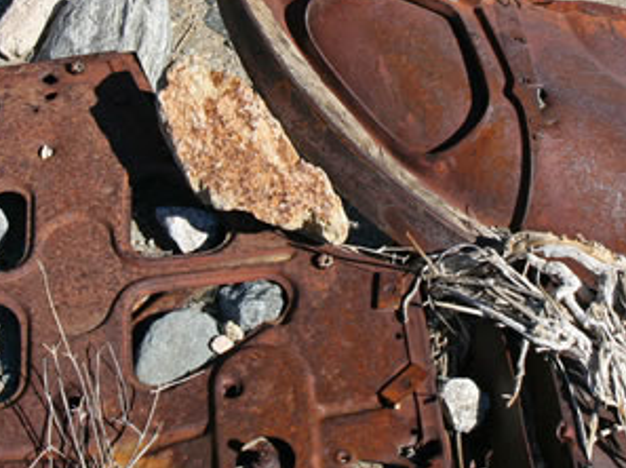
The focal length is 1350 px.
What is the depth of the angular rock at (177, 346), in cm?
281.2
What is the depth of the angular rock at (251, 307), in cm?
289.3
